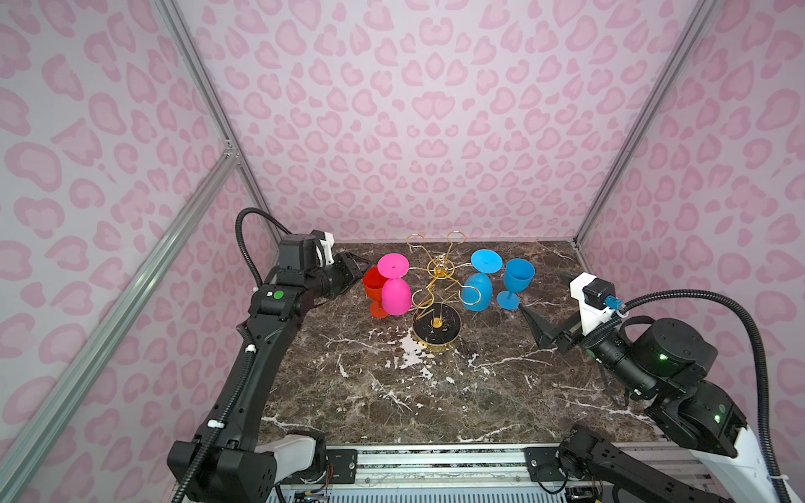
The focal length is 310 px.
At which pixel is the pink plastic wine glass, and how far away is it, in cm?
(396, 301), 86.6 cm
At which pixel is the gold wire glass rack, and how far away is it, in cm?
(436, 322), 97.4 cm
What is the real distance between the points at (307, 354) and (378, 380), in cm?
23.2
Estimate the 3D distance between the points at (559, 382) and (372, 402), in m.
0.52
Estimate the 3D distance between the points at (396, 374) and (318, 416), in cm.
22.9
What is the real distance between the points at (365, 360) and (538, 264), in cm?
70.8
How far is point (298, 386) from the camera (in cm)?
87.8
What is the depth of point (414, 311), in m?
1.02
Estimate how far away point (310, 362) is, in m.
0.92
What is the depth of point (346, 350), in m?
0.94
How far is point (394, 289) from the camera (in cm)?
80.7
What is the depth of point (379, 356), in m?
0.93
